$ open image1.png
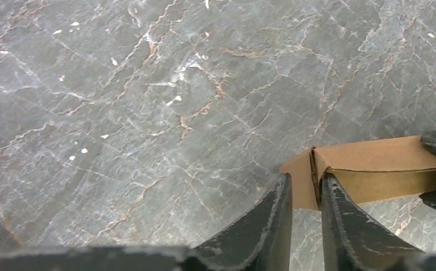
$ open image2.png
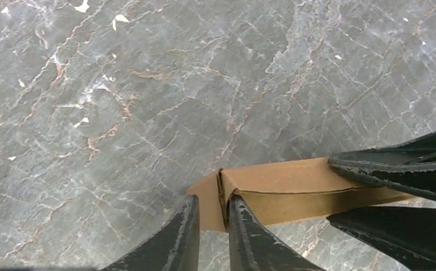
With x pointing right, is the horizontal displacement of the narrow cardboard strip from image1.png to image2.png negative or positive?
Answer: negative
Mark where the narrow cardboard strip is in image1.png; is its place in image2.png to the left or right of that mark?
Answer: left
